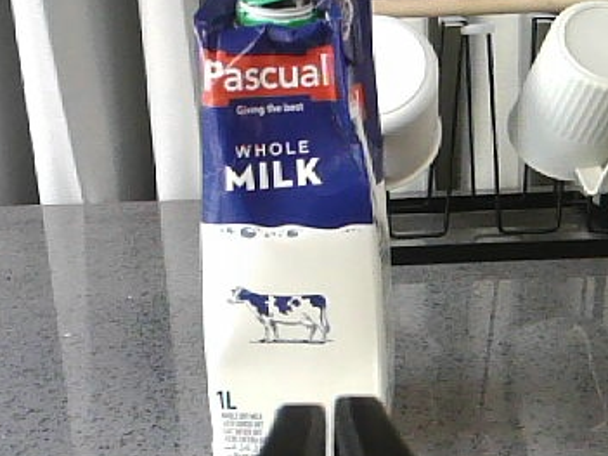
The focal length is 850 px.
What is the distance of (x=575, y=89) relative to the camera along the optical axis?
51.5cm

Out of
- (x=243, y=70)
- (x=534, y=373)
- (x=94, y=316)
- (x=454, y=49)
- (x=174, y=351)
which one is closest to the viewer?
(x=243, y=70)

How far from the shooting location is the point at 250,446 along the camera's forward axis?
34.8cm

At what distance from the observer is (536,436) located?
0.37 metres

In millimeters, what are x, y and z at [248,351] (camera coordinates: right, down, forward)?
(-21, 48, 329)

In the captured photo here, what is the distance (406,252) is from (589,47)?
0.585 feet

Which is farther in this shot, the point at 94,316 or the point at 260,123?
the point at 94,316

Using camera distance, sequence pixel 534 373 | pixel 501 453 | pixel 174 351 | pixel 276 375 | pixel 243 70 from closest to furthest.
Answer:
1. pixel 243 70
2. pixel 276 375
3. pixel 501 453
4. pixel 534 373
5. pixel 174 351

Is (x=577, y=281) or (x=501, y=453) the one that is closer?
(x=501, y=453)

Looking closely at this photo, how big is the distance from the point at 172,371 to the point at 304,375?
0.460 ft

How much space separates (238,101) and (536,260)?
337 mm

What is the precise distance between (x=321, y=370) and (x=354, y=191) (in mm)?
72

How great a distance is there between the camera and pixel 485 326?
48.3cm

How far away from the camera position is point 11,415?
1.366 feet

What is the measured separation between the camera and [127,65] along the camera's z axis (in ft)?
2.52

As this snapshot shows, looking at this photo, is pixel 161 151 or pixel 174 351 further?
pixel 161 151

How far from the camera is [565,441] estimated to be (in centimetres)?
36.5

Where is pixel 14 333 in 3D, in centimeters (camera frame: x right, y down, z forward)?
(-17.0, 6.2, 51.0)

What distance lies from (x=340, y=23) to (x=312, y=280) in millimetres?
94

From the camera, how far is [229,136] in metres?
0.31

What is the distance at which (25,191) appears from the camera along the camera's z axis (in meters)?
0.81

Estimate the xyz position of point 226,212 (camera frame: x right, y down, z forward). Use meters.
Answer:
(-0.029, -0.006, 0.316)

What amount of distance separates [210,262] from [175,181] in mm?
467
